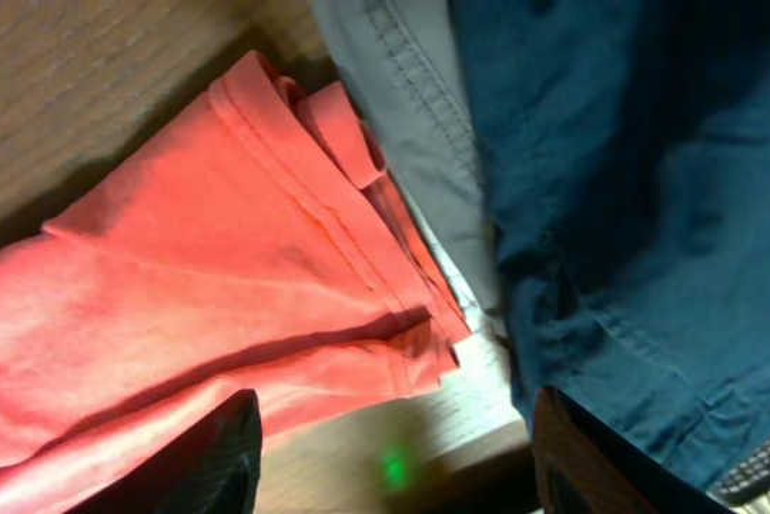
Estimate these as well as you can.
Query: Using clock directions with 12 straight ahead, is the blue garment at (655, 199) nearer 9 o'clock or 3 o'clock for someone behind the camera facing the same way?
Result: 3 o'clock
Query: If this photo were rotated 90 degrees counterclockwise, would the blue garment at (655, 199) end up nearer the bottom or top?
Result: top
